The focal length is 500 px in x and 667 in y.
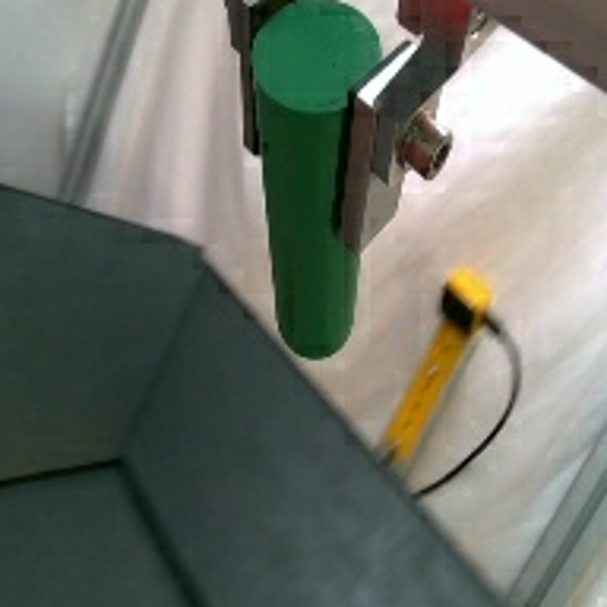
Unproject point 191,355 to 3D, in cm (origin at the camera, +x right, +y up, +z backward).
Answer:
(-13.8, -4.7, -60.5)

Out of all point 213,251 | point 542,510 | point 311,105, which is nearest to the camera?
point 311,105

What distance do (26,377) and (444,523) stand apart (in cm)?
46.3

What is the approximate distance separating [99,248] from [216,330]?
0.521 feet

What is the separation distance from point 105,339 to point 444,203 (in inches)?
16.15

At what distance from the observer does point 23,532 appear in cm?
42.4

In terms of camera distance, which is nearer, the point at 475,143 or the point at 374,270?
the point at 475,143

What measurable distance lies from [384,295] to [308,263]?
1.624ft

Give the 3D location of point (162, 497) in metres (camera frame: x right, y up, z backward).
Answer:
(-0.148, -0.153, -0.520)

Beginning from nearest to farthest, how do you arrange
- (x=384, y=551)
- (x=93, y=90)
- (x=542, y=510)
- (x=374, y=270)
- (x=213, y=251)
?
(x=384, y=551) → (x=542, y=510) → (x=374, y=270) → (x=213, y=251) → (x=93, y=90)

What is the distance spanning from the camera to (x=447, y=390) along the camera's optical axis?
0.60 metres

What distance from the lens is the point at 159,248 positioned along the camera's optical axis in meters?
0.62

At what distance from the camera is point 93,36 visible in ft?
3.04

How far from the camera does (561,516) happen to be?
19.55 inches

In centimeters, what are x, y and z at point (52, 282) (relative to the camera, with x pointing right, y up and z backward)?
(-25.6, 1.6, -49.3)

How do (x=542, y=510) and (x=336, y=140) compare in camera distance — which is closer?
(x=336, y=140)

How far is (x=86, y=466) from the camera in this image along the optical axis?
1.683 ft

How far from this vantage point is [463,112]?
598mm

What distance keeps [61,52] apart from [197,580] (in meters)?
0.79

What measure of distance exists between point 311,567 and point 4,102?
825 millimetres

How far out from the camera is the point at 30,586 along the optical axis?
39.5 centimetres

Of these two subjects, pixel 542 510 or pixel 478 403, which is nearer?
pixel 542 510

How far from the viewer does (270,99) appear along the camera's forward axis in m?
0.11
